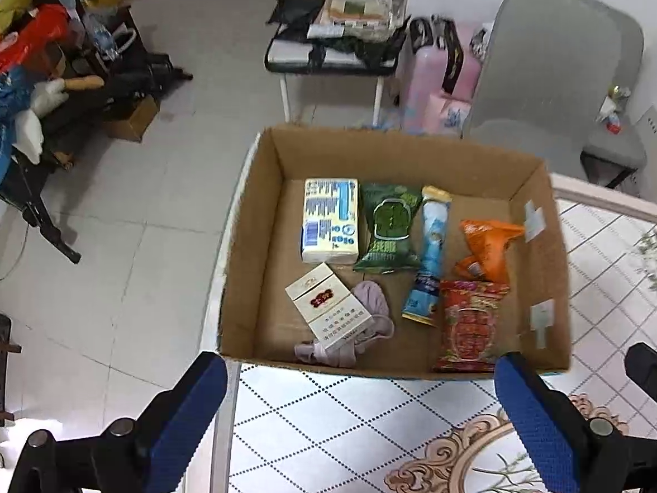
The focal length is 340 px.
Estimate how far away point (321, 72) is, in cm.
99.8
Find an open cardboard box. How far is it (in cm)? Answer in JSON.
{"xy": [256, 261], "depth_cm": 37.5}
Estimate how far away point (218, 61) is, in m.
1.569
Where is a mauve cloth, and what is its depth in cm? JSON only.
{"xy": [372, 298], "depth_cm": 36.4}
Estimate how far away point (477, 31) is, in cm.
94.1
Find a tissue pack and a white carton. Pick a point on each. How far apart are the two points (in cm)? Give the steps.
Tissue pack: at (330, 221), depth: about 38.3 cm
White carton: at (329, 312), depth: about 34.9 cm
Offset in the image plane: about 9.7 cm
Depth offset = 38.3 - 34.9 = 3.4 cm
Straight-line distance = sqrt(offset in the image plane^2 + depth offset^2) = sqrt(9.7^2 + 3.4^2) = 10.3 cm
